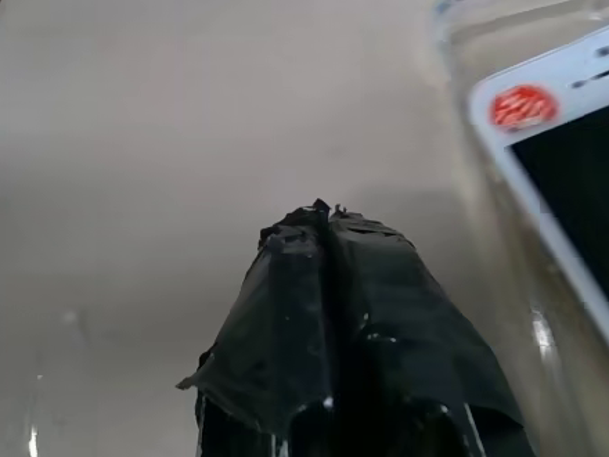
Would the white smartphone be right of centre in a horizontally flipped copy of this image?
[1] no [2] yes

[1]

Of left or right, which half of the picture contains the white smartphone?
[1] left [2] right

[2]

